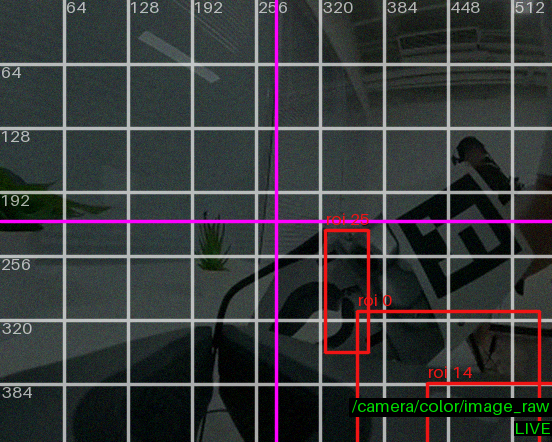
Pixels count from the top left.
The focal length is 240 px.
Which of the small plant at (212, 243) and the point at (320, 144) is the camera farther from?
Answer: The point at (320, 144)
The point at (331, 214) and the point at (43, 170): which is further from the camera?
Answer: The point at (331, 214)
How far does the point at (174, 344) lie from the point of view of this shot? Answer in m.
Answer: 0.08 meters
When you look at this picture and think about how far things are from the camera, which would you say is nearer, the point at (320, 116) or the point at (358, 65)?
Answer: The point at (320, 116)
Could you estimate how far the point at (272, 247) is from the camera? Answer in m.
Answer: 1.03 meters
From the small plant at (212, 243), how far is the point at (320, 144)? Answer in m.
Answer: 1.23 meters
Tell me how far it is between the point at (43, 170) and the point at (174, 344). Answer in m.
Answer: 0.46 meters
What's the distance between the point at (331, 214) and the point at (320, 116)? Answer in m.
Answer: 0.66 meters
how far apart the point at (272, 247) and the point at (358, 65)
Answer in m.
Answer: 2.51 meters
